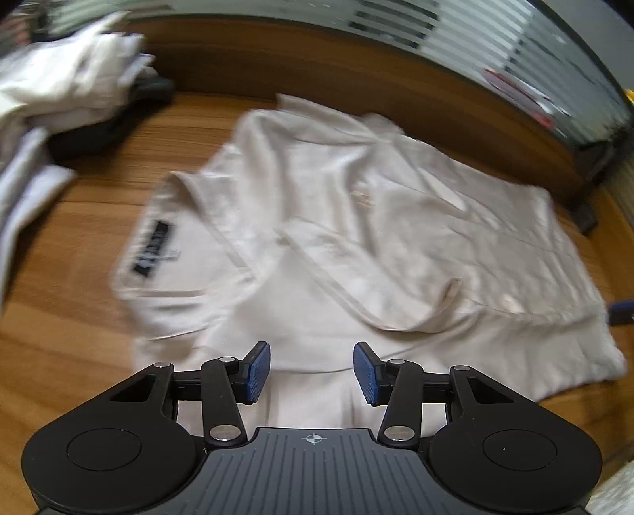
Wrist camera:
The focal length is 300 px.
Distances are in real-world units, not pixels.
Euclidean distance pixel (466, 469) to pixel (153, 237) = 225mm.
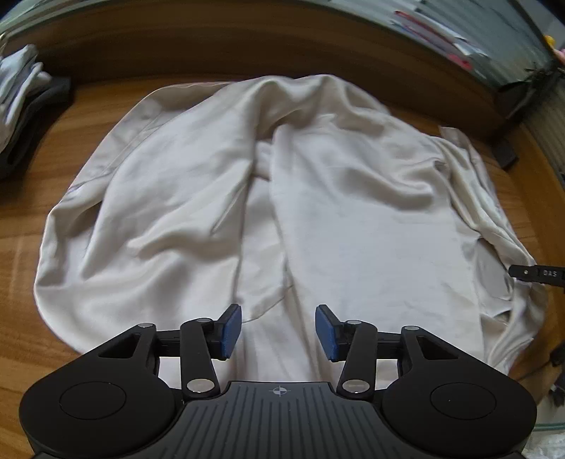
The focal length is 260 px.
Euclidean distance pixel (168, 144) to pixel (398, 250) = 209mm.
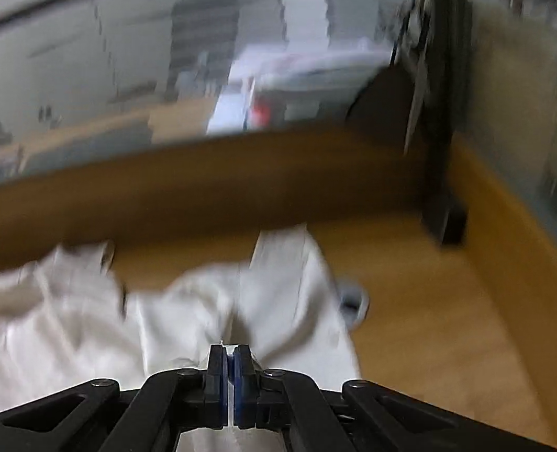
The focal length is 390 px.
Euclidean distance pixel (512, 340) to pixel (456, 270) = 103mm.
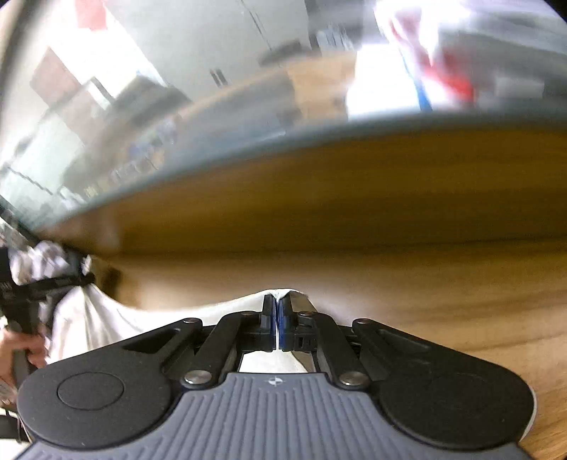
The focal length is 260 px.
Euclidean distance pixel (182, 276) to pixel (343, 363) = 281mm.
